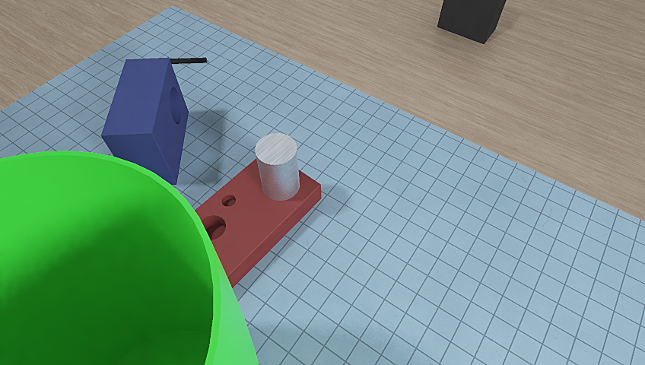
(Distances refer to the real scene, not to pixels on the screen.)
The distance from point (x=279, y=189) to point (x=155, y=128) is 9.0 cm.
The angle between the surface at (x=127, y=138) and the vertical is 1 degree.
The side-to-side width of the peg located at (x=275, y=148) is 2.6 cm.
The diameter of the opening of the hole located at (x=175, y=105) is 2.8 cm.
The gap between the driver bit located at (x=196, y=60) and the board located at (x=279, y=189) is 13.9 cm.
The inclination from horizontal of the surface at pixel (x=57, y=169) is 90 degrees.
